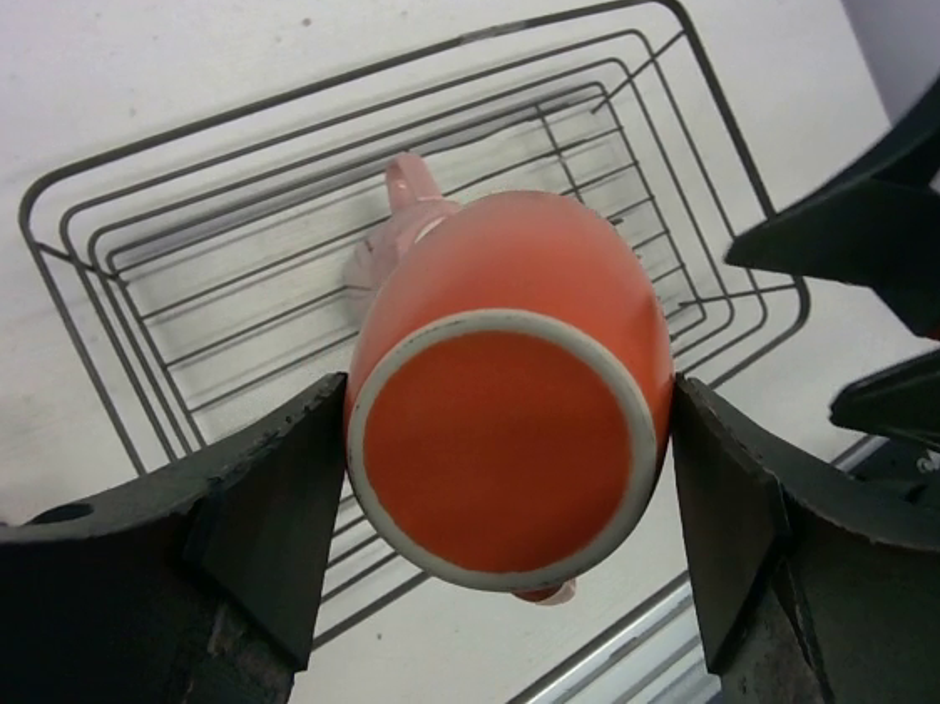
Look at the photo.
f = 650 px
the orange cup span = 9.5 centimetres.
Distance (the dish rack at pixel (x=191, y=248), the orange cup at pixel (x=510, y=373)) = 36.8 centimetres.
width across the orange cup = 6.3 centimetres.
closer: the dish rack or the orange cup = The orange cup.
